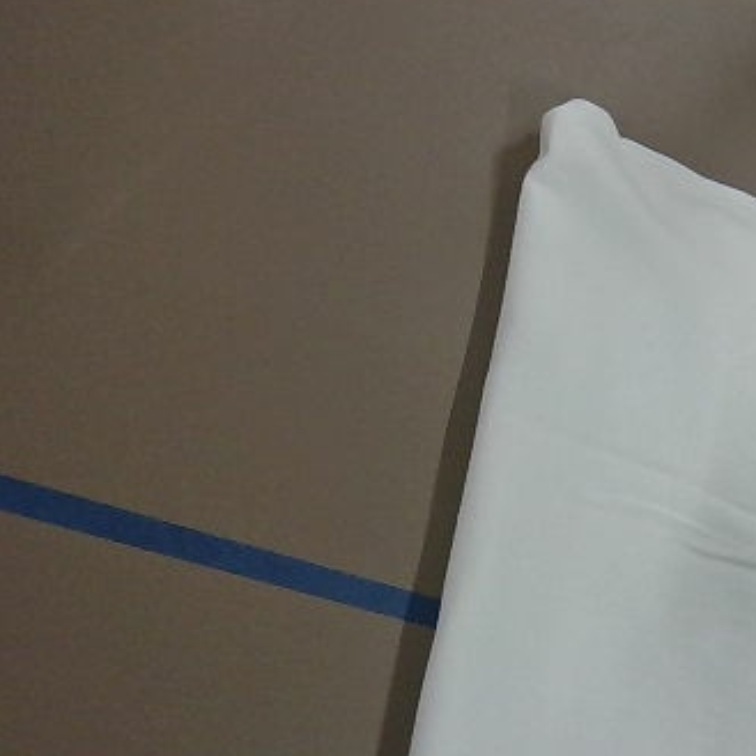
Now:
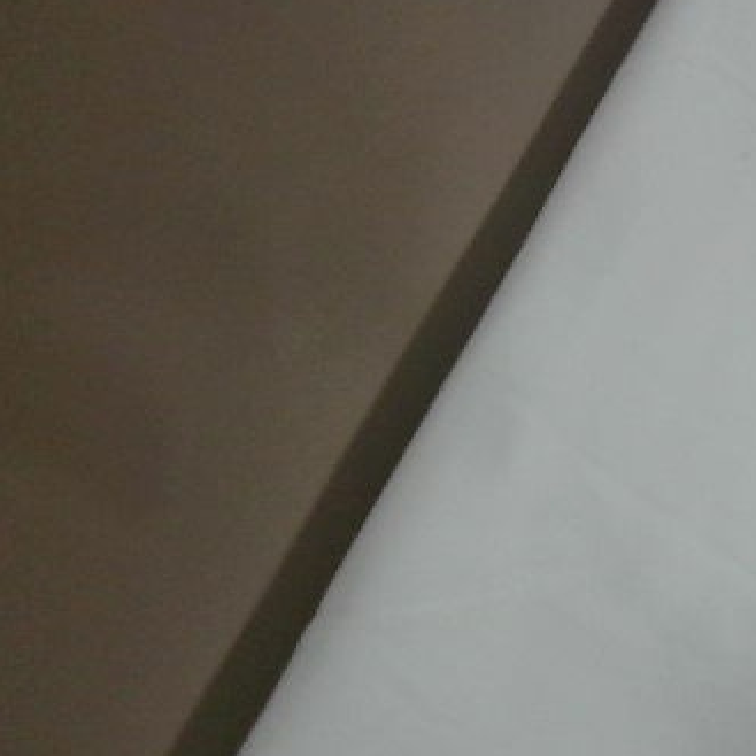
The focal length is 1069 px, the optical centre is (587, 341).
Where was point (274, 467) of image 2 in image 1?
out of view
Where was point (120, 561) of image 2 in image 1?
out of view
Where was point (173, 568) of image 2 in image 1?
out of view
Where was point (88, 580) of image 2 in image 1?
out of view
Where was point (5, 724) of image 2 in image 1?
out of view
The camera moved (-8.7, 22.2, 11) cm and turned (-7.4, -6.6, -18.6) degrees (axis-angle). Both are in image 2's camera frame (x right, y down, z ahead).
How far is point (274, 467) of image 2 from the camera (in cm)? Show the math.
Same point in image 1: out of view, so can't triangulate
Depth by eye: about 22.8 cm
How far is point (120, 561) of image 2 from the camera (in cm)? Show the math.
Same point in image 1: out of view, so can't triangulate
Depth by eye: about 21.5 cm
